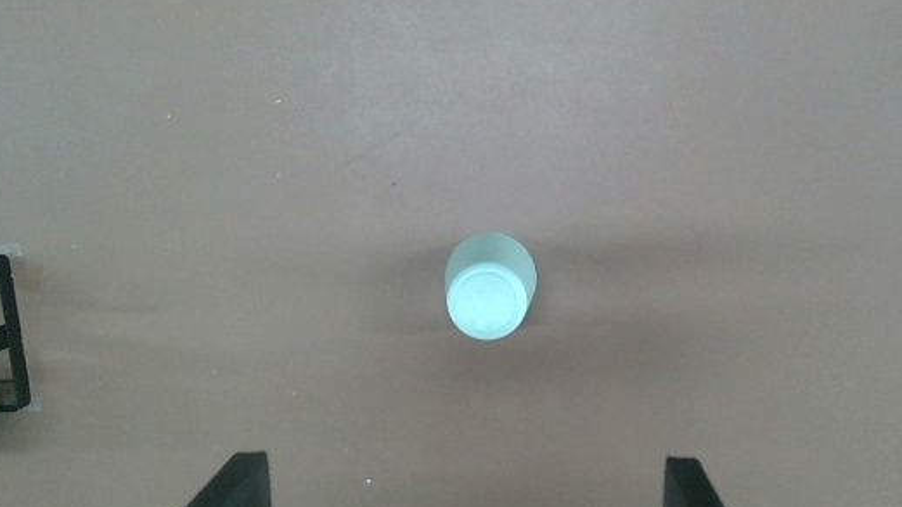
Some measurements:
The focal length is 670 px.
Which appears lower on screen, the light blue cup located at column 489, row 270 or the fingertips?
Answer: The fingertips.
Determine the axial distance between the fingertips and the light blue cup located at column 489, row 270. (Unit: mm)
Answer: 303 millimetres.
